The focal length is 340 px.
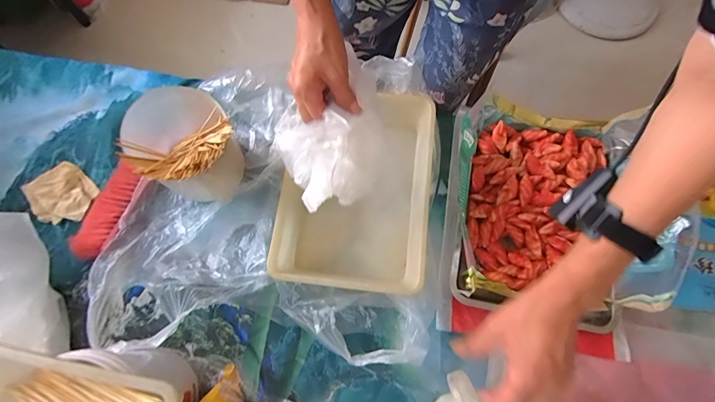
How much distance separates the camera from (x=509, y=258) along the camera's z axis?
632mm

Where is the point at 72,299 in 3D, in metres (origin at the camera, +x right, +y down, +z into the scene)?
(-0.540, 0.187, 0.657)

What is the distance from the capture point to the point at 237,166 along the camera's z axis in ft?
2.405

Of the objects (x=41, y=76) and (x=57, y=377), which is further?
(x=41, y=76)

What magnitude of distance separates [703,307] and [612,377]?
0.227 m

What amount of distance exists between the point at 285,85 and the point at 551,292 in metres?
0.605

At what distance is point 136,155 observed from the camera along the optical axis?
0.556 metres

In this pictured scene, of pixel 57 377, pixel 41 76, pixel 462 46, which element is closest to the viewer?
pixel 57 377

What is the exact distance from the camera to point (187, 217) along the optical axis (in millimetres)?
691

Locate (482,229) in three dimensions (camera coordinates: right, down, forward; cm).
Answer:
(23.8, 5.4, 63.9)

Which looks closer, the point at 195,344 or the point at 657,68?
the point at 195,344

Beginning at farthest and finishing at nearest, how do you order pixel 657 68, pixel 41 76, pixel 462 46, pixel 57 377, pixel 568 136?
pixel 657 68 > pixel 41 76 > pixel 568 136 > pixel 462 46 > pixel 57 377

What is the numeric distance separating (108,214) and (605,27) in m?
1.755

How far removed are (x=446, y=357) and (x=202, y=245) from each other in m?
0.509

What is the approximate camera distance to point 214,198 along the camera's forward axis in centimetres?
69.5

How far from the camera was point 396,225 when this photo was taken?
710 mm

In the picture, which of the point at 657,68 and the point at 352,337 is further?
the point at 657,68

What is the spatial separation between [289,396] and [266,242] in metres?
0.275

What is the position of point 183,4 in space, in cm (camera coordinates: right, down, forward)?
(-73.7, -83.4, 148.1)

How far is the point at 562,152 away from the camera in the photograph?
2.140ft

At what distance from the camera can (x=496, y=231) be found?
2.087ft

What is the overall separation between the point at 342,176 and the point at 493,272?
34.8cm

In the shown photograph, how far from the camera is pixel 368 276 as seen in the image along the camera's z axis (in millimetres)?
643
